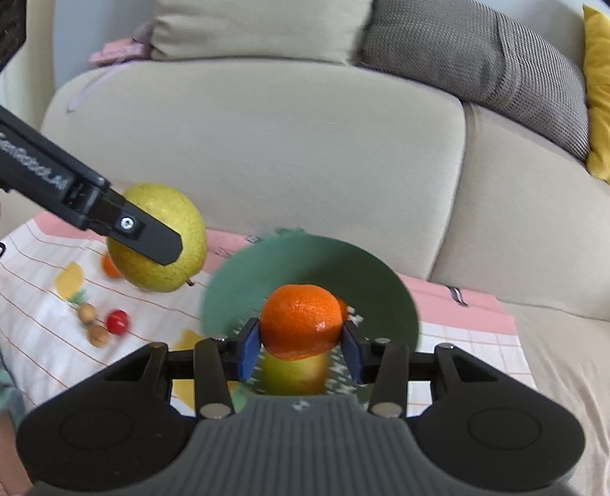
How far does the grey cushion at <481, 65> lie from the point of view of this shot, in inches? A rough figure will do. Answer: 13 in
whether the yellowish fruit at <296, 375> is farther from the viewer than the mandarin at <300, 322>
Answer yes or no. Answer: yes
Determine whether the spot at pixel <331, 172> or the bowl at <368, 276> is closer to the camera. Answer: the bowl at <368, 276>
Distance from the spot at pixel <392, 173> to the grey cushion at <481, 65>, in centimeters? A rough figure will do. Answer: 26 cm
